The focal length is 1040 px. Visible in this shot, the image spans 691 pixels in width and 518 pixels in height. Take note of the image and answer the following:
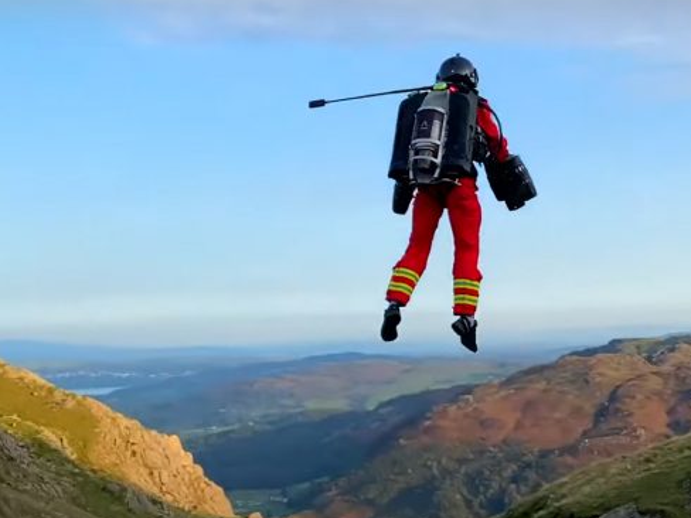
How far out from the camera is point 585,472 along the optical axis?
67.3m

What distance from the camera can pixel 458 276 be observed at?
11.5 m

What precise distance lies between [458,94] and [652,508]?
4566cm

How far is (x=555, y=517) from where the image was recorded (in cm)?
5711

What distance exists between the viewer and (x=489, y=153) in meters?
12.2

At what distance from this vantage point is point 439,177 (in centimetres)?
1094

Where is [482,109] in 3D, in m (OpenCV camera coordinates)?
(1.59, -1.74, 12.06)

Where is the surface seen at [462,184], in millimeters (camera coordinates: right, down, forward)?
(1317, -838, 11655)

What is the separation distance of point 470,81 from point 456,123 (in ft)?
2.45

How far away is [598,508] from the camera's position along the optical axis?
54910 millimetres

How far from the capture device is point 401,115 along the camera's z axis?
459 inches

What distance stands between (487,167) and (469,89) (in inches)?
50.1

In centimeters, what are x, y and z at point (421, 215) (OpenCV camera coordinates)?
(89, -50, 1209)

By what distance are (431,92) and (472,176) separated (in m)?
1.01

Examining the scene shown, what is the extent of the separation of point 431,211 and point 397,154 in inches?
37.4

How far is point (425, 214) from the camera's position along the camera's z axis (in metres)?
12.0

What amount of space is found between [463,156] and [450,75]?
3.72ft

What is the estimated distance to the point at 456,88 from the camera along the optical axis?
1142 cm
